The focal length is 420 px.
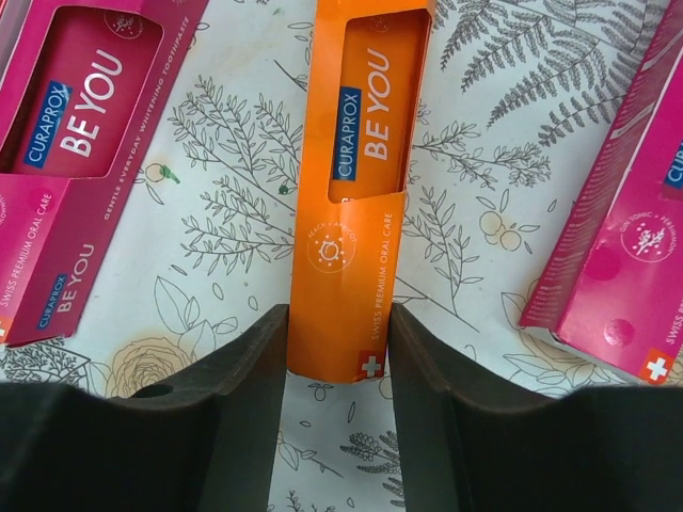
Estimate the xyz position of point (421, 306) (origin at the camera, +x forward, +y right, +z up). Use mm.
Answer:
(168, 32, -18)

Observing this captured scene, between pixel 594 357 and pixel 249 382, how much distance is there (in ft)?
0.35

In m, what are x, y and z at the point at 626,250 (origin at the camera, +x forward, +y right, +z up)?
(0.131, 0.090, 0.003)

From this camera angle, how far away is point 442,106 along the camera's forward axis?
17.1cm

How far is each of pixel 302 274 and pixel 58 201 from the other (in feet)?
0.29

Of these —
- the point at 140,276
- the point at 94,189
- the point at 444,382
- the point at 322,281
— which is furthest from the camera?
the point at 140,276

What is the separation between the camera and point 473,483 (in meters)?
0.06

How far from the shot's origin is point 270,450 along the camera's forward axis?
112mm

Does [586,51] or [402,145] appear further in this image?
[586,51]

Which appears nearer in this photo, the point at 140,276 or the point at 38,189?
the point at 38,189

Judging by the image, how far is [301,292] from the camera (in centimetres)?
13.5

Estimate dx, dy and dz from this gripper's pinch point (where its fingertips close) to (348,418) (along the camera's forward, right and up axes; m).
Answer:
(0.018, 0.004, -0.044)

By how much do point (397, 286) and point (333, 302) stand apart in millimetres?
44

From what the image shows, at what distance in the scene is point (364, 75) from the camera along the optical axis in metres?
0.14

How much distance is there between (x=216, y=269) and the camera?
0.17 metres

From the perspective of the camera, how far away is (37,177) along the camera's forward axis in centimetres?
14.1

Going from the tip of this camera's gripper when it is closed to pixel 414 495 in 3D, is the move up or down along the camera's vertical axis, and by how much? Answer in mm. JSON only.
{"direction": "down", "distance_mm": 37}

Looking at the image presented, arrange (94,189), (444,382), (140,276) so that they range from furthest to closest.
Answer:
(140,276) > (94,189) > (444,382)

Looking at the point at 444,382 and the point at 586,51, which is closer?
the point at 444,382

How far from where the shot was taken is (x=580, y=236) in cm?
14.8

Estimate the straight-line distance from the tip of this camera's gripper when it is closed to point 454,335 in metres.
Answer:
0.05

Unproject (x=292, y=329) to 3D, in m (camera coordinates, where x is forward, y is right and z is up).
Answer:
(0.137, -0.016, -0.022)

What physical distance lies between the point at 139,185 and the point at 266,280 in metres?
0.07

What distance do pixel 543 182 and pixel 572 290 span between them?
2.10 inches

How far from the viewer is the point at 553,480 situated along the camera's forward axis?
4.2 cm

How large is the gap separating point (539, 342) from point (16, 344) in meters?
0.19

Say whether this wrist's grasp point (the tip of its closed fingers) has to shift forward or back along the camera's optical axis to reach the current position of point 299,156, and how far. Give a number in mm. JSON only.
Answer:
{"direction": "forward", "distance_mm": 24}
